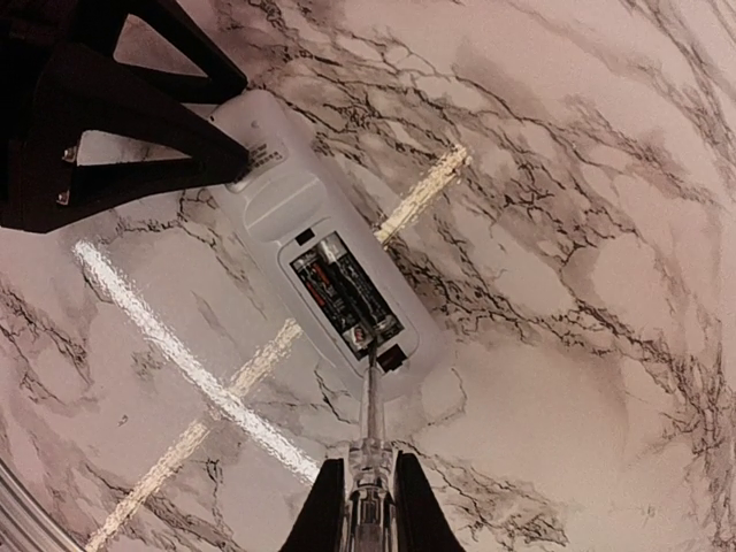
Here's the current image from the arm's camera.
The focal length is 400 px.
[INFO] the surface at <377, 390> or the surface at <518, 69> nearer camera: The surface at <377, 390>.
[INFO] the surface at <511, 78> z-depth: 17cm.
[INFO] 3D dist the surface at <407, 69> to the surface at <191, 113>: 10cm.
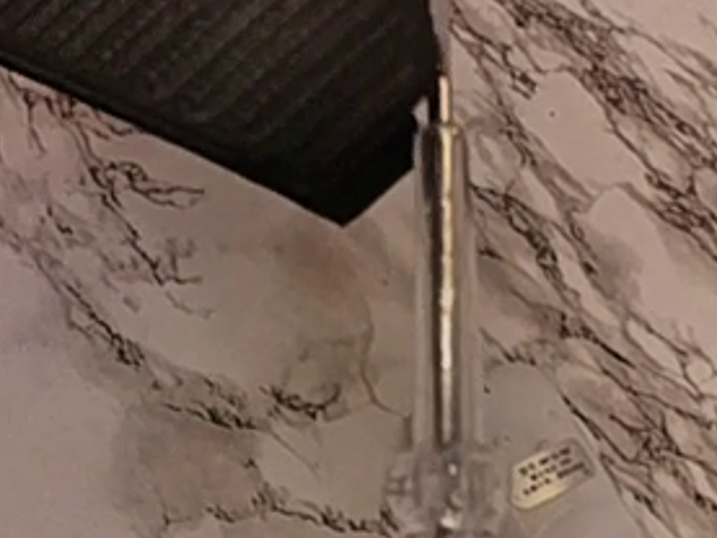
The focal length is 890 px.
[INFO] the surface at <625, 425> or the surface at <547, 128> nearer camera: The surface at <625, 425>.
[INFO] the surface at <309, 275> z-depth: 26cm.
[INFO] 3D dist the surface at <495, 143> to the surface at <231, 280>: 11cm.
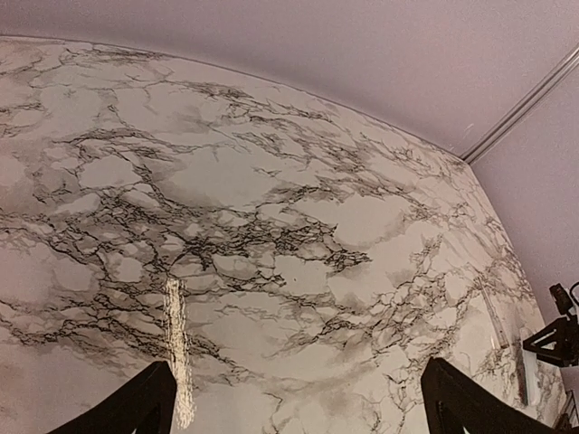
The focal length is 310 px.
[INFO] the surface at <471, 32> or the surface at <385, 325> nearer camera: The surface at <385, 325>.
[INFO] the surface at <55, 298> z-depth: 17cm.
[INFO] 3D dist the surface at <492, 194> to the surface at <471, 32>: 46cm.
